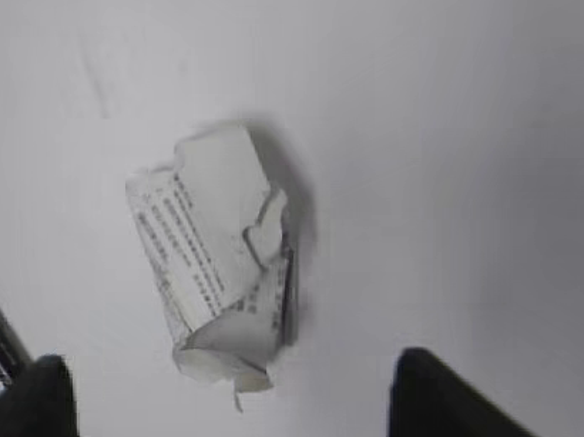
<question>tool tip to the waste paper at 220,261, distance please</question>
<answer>10.3 centimeters</answer>
